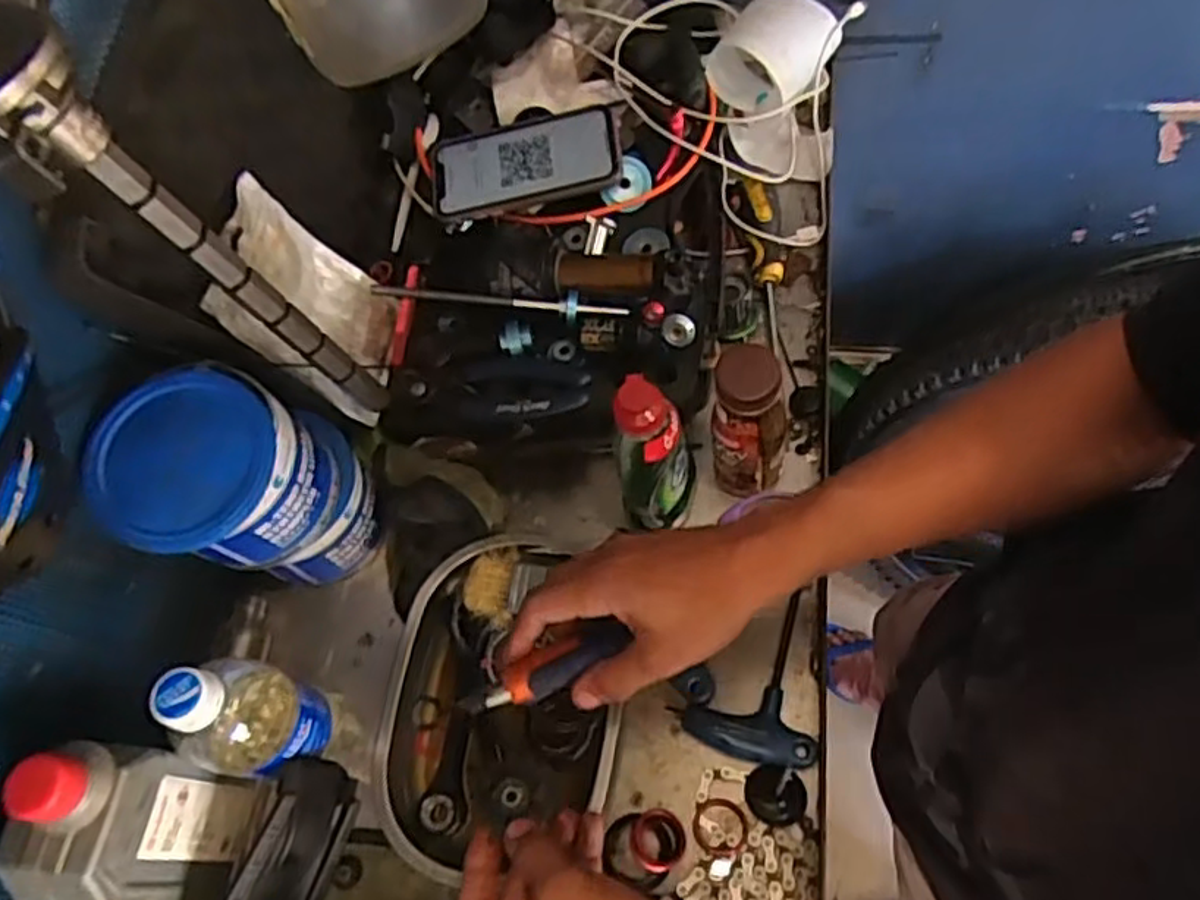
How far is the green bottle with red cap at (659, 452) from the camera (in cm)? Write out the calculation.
Opposite edges: (641, 374), (665, 528)
Physical size: about 10.1 cm
Size in pixels = sqrt((665 - 641)^2 + (528 - 374)^2) = 156 px
Focal length: about 840 px
Depth = focal length * physical size / size in pixels = 840 * 10.1 / 156 = 54.4 cm
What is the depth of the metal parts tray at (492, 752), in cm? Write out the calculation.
Opposite edges: (452, 552), (452, 887)
Physical size: about 22.6 cm
Size in pixels = 887 - 552 = 335 px
Depth = focal length * physical size / size in pixels = 840 * 22.6 / 335 = 56.7 cm
